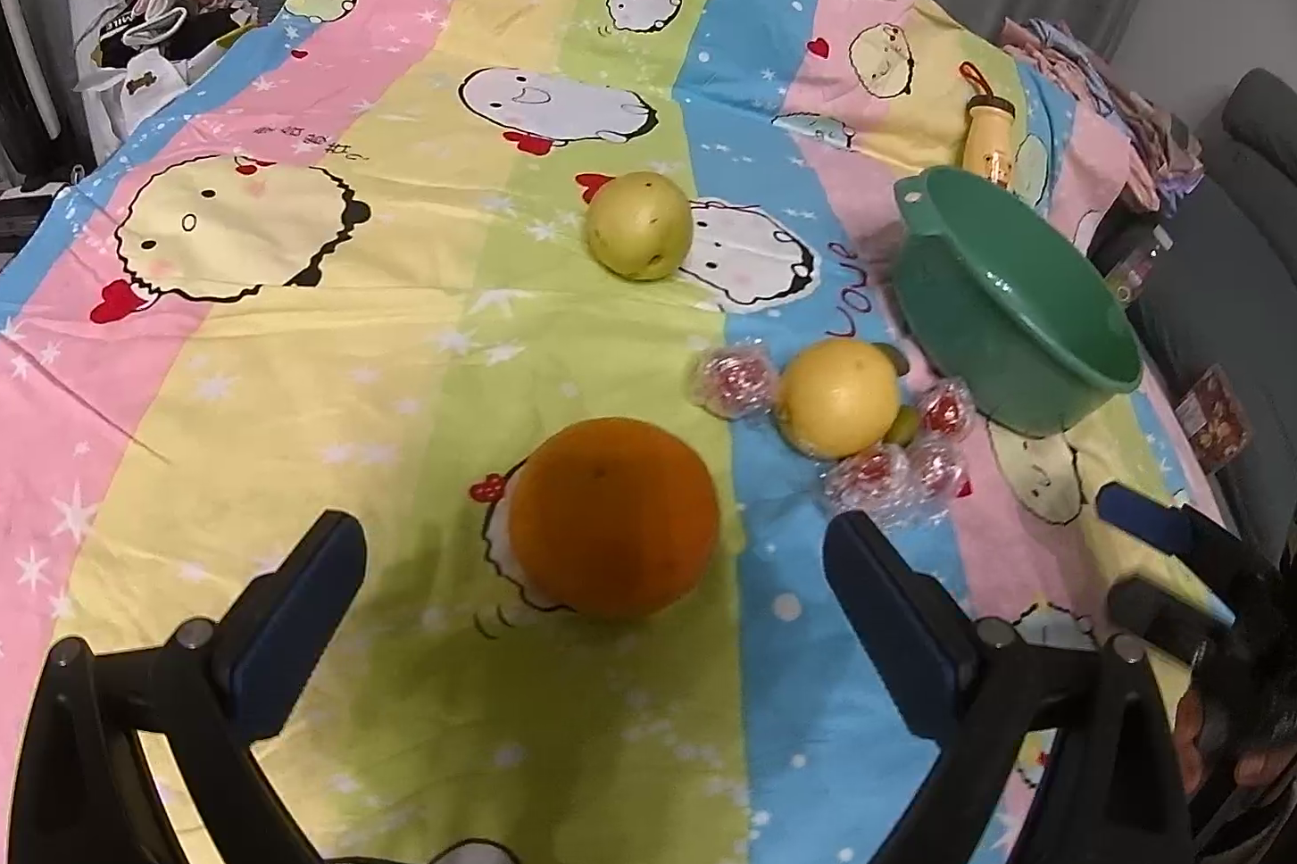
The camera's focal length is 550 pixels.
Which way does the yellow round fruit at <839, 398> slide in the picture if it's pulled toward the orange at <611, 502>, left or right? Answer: left
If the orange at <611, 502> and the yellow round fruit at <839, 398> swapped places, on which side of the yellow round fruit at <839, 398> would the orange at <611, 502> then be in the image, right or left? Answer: right
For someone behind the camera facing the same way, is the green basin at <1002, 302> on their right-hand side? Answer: yes
